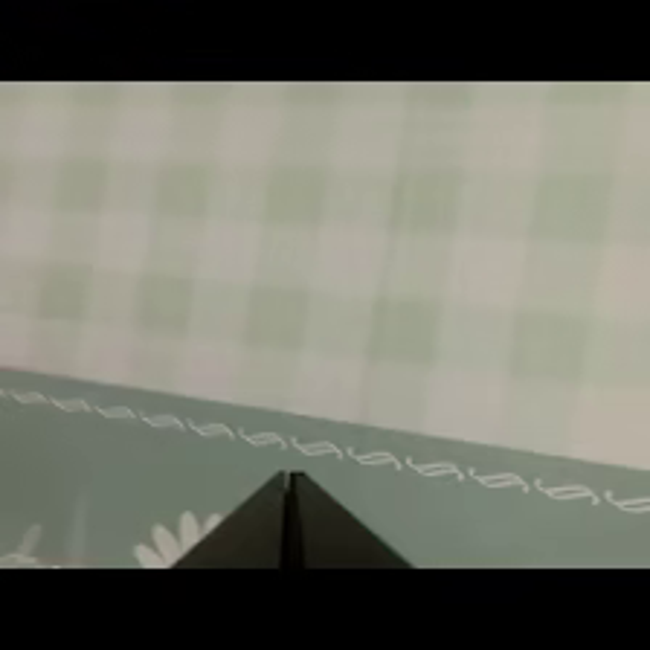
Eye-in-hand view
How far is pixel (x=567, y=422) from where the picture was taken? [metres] 0.371 metres
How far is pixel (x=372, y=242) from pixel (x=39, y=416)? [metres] 0.272 metres
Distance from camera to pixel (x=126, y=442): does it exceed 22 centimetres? yes
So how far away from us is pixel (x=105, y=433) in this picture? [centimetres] 47.1 centimetres
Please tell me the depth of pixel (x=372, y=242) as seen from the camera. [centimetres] 41.2 centimetres
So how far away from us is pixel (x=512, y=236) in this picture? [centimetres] 38.2 centimetres
